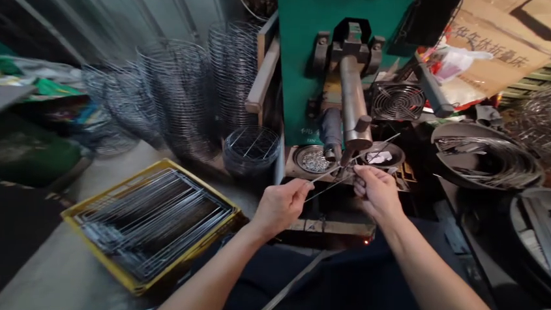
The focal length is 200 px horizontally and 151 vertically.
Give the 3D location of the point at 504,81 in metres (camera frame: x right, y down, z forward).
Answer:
(1.024, -0.427, 0.699)

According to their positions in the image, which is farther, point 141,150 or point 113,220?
point 141,150

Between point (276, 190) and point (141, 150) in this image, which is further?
point (141, 150)

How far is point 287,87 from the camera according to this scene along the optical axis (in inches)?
24.70

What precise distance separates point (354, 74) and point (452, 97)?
0.62 meters

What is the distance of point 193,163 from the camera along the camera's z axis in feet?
4.18

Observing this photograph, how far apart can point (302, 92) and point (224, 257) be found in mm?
571

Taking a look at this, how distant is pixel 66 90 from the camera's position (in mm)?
1305

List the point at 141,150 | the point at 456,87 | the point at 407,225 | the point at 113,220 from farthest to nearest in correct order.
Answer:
1. the point at 141,150
2. the point at 113,220
3. the point at 456,87
4. the point at 407,225

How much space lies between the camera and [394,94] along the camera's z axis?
1.687 feet

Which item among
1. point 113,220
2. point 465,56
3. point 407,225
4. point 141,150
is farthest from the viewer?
point 141,150

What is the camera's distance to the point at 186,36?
3.674 feet

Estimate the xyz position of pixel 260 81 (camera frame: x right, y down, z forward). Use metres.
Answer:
(-0.032, -0.209, 0.429)

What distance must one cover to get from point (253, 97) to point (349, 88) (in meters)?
0.19

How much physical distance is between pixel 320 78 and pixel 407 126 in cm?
57.6

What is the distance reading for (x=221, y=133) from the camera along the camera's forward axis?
1.11 meters

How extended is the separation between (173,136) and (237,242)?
33.60 inches

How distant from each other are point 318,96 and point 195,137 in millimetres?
667

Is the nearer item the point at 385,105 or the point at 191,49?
the point at 385,105

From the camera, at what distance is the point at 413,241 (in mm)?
303

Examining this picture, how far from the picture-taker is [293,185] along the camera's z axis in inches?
13.53

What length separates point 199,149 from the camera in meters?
1.11

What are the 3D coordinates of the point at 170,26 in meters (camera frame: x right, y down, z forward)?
(-0.552, -0.895, 1.087)
